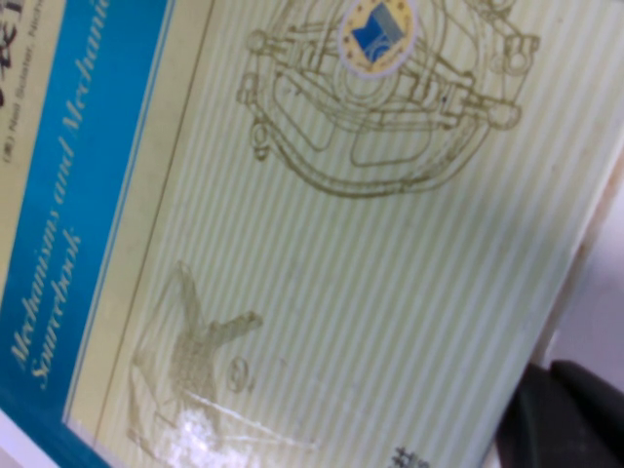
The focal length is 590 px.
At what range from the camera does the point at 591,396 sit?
0.325ft

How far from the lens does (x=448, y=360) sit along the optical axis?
0.112 metres

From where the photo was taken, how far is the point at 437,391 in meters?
0.113

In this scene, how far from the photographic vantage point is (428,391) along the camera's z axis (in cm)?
11.4

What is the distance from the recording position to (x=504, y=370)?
0.108 metres

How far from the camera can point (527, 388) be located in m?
0.104

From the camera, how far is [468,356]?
110 mm

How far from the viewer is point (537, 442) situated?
3.51 inches

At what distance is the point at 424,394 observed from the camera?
0.374 feet
